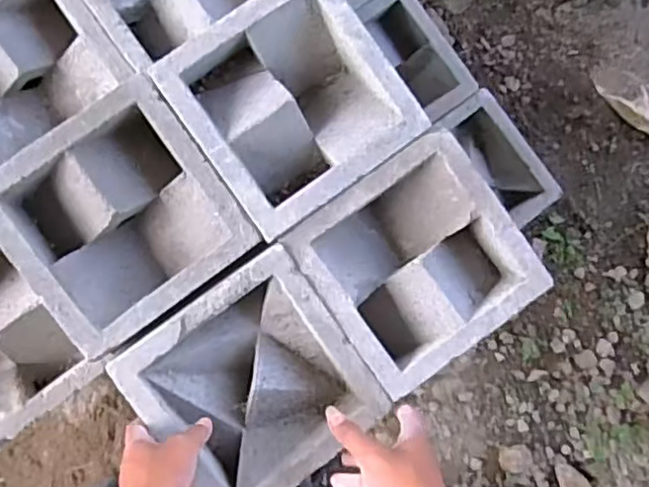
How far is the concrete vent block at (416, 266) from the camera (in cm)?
65.6
